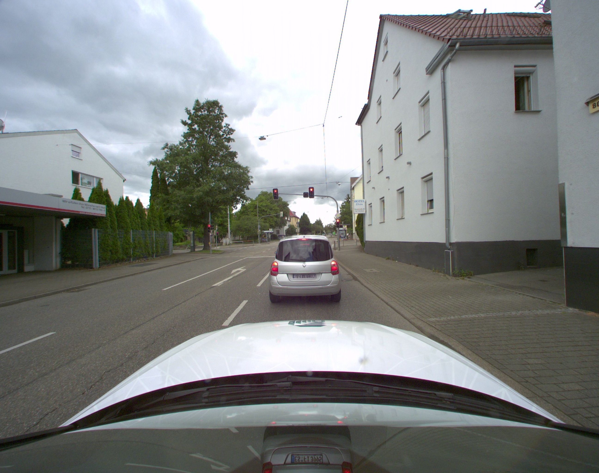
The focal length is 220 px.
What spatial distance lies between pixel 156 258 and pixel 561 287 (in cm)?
2082

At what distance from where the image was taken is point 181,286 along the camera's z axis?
733cm

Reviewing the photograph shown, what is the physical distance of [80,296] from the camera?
6.75m

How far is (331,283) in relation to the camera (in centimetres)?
483

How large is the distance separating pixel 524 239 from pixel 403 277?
389 centimetres

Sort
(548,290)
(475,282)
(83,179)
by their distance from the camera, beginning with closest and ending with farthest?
(548,290) → (475,282) → (83,179)

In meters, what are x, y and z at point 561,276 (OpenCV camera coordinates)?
(4.64, 0.74, 4.04)

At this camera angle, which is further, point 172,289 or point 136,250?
point 136,250

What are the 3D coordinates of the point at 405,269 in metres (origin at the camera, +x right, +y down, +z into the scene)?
(3.87, 1.30, 8.55)

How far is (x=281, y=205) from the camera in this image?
67892 mm

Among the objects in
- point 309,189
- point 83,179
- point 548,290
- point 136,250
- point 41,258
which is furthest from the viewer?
point 83,179

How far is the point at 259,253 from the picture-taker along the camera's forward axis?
20.8 meters

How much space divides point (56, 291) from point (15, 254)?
864 centimetres

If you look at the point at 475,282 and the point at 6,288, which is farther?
the point at 6,288

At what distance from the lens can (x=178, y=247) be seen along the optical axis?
1658 inches

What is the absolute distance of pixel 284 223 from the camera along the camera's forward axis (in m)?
75.1

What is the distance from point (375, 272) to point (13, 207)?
14.3m

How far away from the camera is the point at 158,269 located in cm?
1240

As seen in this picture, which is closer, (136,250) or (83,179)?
(136,250)

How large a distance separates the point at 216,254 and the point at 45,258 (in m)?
11.1

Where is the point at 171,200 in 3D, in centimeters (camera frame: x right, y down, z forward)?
(-1328, -342, 2250)

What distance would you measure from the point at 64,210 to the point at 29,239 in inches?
176

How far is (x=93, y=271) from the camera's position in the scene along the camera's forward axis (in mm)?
10975
